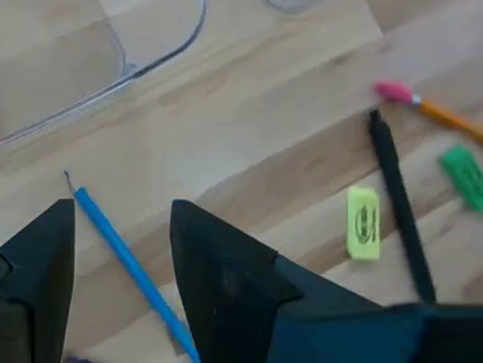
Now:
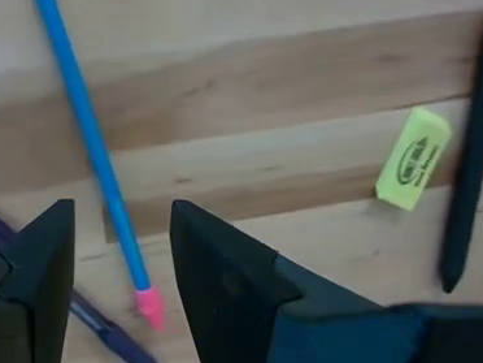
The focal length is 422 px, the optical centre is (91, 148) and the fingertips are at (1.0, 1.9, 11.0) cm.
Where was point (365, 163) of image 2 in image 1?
[333, 236]
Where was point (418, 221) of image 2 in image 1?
[387, 266]
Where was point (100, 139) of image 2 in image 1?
[149, 281]
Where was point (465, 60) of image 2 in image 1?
[366, 146]
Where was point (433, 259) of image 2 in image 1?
[411, 289]
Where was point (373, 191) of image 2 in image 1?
[347, 254]
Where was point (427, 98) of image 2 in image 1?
[352, 179]
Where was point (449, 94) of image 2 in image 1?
[365, 172]
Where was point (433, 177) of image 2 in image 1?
[381, 230]
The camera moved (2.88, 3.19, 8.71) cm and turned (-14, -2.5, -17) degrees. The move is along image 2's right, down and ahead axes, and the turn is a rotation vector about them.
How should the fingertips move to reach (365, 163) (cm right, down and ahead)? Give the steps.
In image 1: (333, 236)
Lens distortion: small
With the camera's turn undone = (333, 236) rotated by (14, 2.5, 17) degrees = (326, 202)
Disparity in x = 326 - 365 = -39 px
Pixels from centre = 326 - 91 = 235 px
Depth = (focal length * move right - pixels from centre * move ahead) / disparity = (422 * 2.88 - 235 * 8.71) / (-39) = (1215.36 - 2046.85) / (-39) = -831.49 / (-39) = 21.3 cm
Right of the camera: about 14.0 cm
Down from the camera: about 0.8 cm
Offset = (right, down, depth) - fingertips = (14.0, 0.8, 21.3) - (1.0, 1.9, 11.0) = (13.0, -1.1, 10.3) cm
Between the fingers? no
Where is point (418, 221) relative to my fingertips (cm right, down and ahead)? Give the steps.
In image 1: (387, 266)
Lens distortion: small
With the camera's turn undone = (387, 266) rotated by (14, 2.5, 17) degrees = (364, 244)
Disparity in x = 364 - 418 = -54 px
Pixels from centre = 364 - 91 = 273 px
Depth = (focal length * move right - pixels from centre * move ahead) / disparity = (422 * 2.88 - 273 * 8.71) / (-54) = (1215.36 - 2377.83) / (-54) = -1162.47 / (-54) = 21.5 cm
Right of the camera: about 16.9 cm
Down from the camera: about 3.8 cm
Offset = (right, down, depth) - fingertips = (16.9, 3.8, 21.5) - (1.0, 1.9, 11.0) = (15.9, 1.9, 10.5) cm
Between the fingers? no
